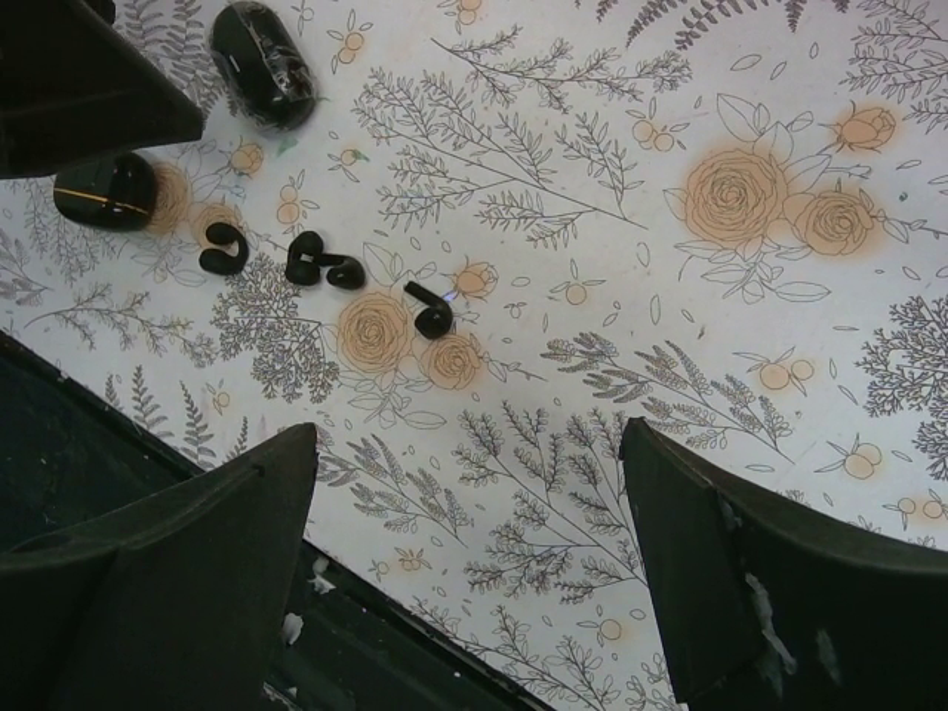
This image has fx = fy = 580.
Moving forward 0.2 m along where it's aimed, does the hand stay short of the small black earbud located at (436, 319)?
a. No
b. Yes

a

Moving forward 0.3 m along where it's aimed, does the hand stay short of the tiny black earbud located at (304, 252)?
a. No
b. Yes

a

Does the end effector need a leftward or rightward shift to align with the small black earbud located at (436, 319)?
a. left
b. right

a

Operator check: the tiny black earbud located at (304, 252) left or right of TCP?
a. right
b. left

b

